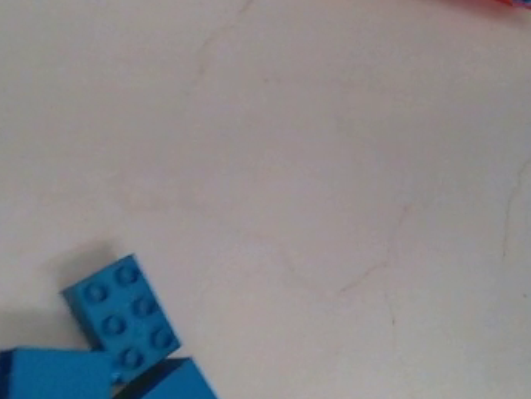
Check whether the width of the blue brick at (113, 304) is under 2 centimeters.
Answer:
no
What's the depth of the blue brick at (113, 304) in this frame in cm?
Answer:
about 26.0 centimeters
